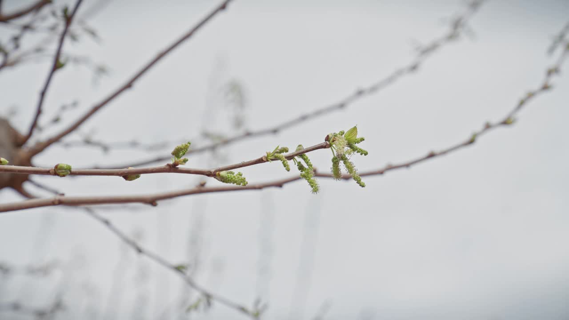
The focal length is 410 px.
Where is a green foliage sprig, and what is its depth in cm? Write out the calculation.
Pixel: (343, 152)
Edges: (342, 130), (359, 186)
Size in pixels = sqrt((359 - 342)^2 + (186 - 130)^2) = 59 px
Real size: about 5.0 cm
Distance from the camera = focal length * real size / size in pixels = 410 * 5.0 / 59 = 34.7 cm
